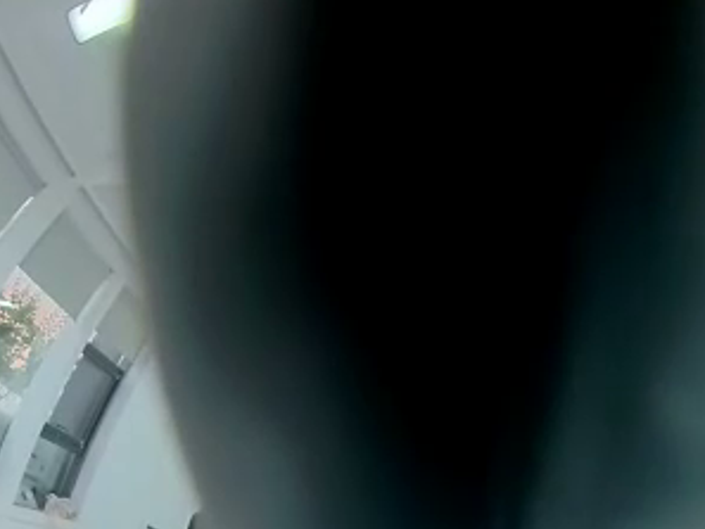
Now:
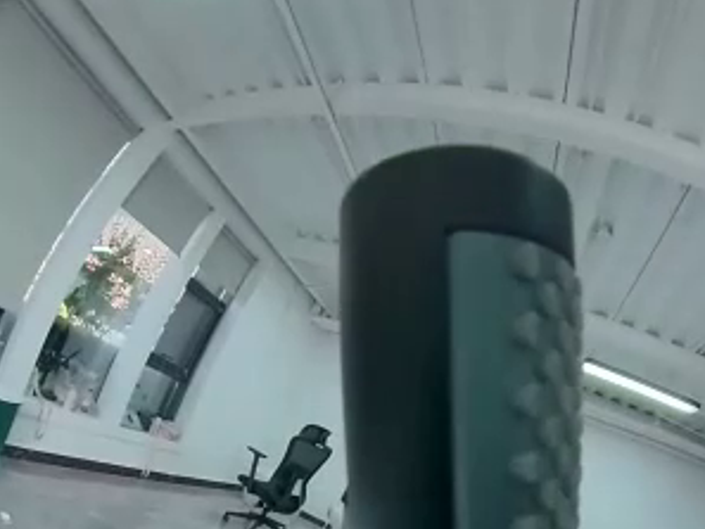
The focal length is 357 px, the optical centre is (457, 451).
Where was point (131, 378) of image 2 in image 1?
[26, 450]
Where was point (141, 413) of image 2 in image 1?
[36, 490]
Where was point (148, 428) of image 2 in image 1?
[43, 506]
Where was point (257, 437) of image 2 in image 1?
[155, 516]
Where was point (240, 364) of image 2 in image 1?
[140, 434]
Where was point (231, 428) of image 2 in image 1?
[128, 505]
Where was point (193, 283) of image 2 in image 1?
[90, 349]
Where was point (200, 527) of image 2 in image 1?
out of view
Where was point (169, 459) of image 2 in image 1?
out of view
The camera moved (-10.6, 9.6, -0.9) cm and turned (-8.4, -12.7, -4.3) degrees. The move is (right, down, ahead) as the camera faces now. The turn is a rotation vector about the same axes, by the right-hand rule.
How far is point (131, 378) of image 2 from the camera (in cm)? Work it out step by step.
Same point in image 1: (26, 450)
Lens distortion: too large to triangulate
Depth by eye ≈ 254.0 cm
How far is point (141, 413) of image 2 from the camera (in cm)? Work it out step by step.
Same point in image 1: (36, 490)
Lens distortion: too large to triangulate
Depth by eye ≈ 290.7 cm
